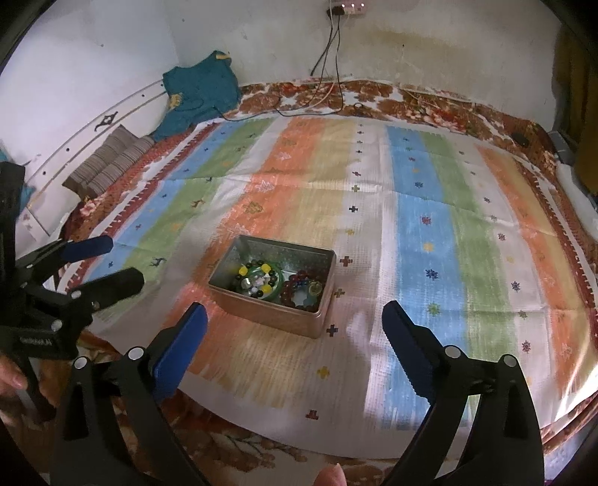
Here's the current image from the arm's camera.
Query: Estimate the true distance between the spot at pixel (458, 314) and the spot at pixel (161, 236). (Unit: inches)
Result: ~21.5in.
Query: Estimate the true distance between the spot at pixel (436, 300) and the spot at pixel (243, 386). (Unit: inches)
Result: ~11.0in.
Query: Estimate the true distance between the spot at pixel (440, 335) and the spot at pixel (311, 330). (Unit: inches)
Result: ~7.0in.
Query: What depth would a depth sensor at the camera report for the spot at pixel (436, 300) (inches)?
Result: ~11.1in.
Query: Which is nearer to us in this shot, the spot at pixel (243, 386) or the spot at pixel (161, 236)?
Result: The spot at pixel (243, 386).
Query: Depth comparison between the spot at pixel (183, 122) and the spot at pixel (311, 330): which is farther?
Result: The spot at pixel (183, 122).
